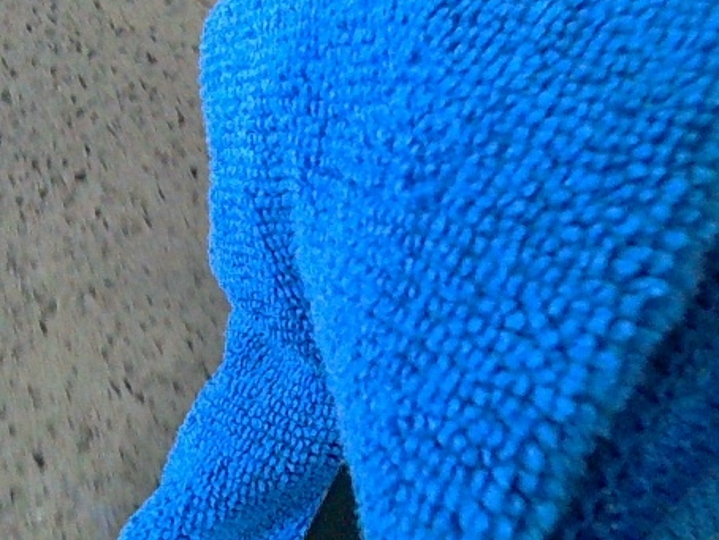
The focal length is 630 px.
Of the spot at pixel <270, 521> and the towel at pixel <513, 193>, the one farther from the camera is the spot at pixel <270, 521>.
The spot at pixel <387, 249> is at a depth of 6 cm.
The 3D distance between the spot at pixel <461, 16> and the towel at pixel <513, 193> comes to 2 cm.
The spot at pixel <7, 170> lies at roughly 15 cm from the camera.
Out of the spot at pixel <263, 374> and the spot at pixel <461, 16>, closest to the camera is the spot at pixel <461, 16>.
